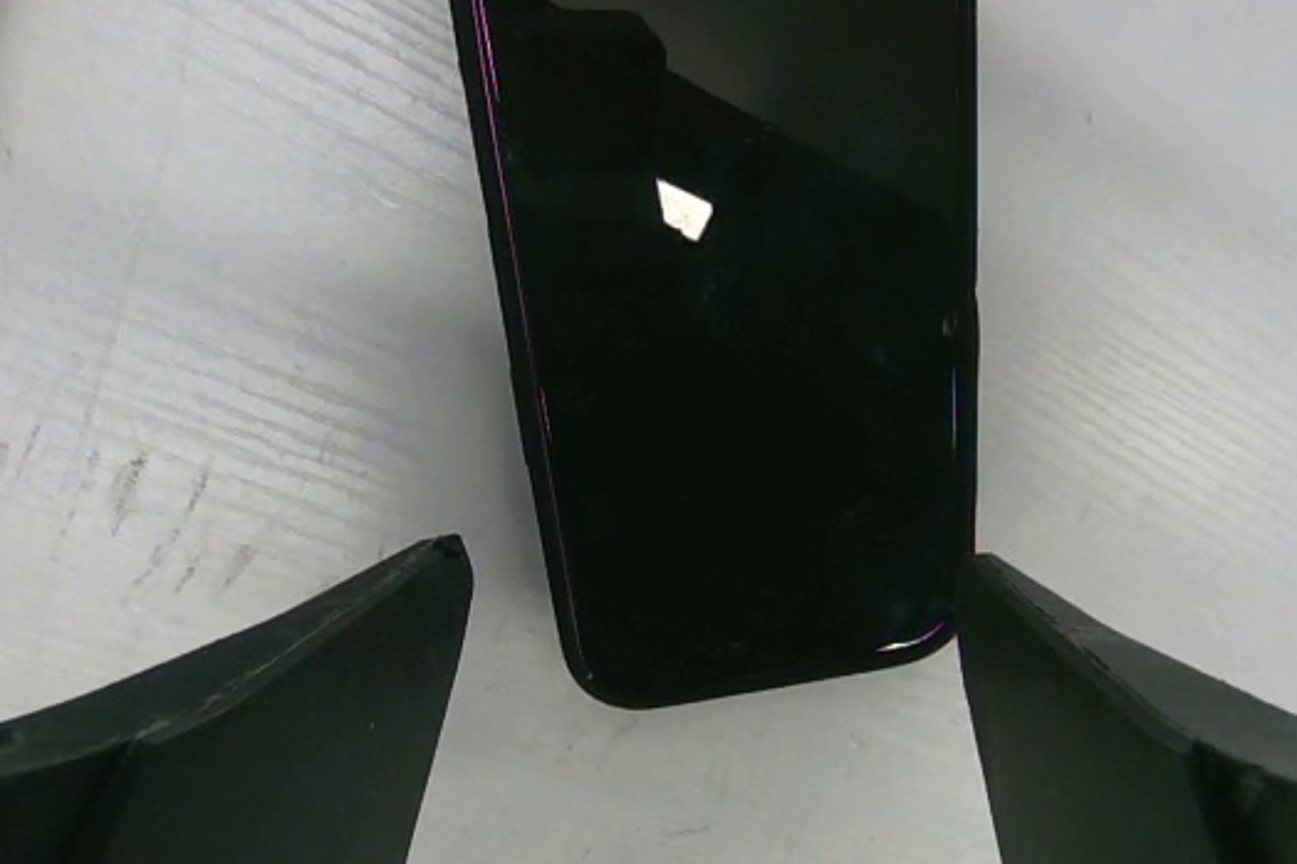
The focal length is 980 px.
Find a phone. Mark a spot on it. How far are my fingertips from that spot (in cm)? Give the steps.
Where the fingertips would meet: at (707, 569), depth ≈ 14.9 cm
Phone: at (721, 43), depth ≈ 14.0 cm
Ahead = object depth - fingertip depth = 14.0 - 14.9 = -0.9 cm
Right of the fingertips ≈ 0.2 cm
Down from the fingertips ≈ -7.7 cm
Distance = √(ahead² + right² + down²) = √((-0.9)² + 0.2² + (-7.7)²) = 7.8 cm
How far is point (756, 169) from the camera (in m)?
0.147
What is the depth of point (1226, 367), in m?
0.182
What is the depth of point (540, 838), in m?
0.195
